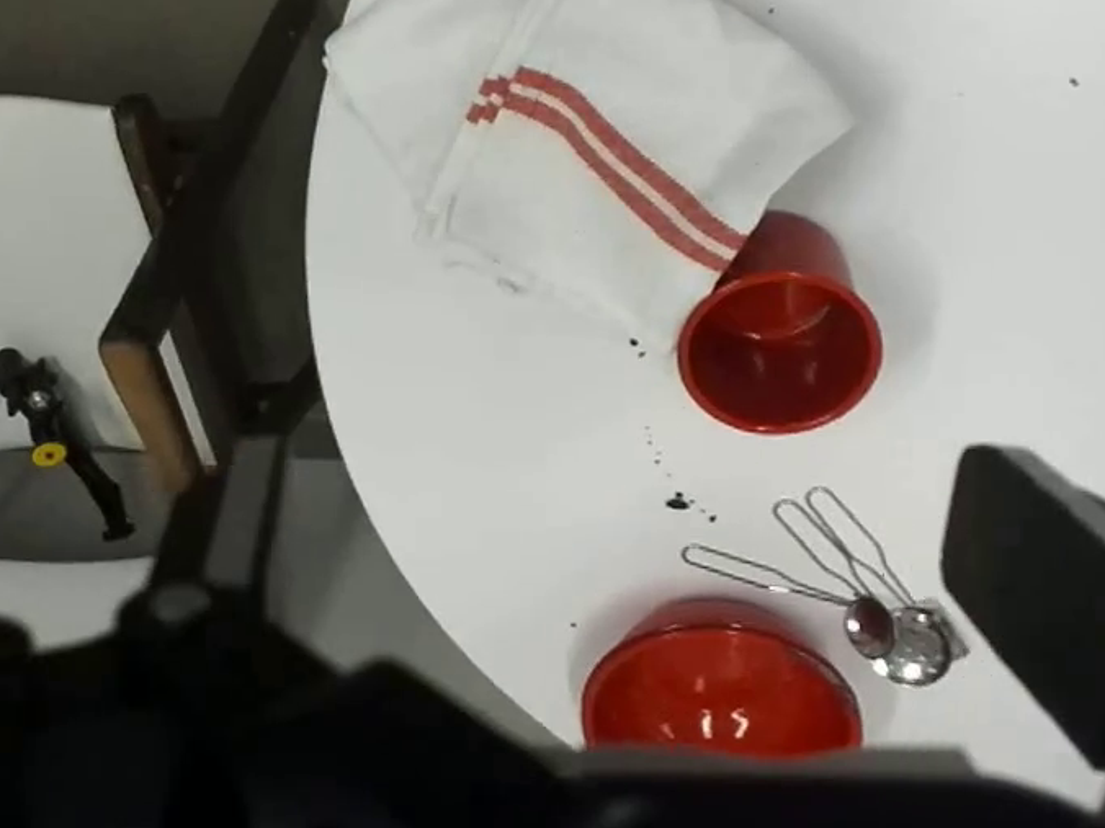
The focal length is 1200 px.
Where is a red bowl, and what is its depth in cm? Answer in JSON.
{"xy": [723, 683], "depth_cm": 78.4}
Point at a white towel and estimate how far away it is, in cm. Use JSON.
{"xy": [600, 102], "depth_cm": 56.5}
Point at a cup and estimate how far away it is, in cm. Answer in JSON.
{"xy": [782, 365], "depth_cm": 63.3}
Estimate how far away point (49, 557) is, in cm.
155.6
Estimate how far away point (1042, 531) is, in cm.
14.0
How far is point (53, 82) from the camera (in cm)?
155.9
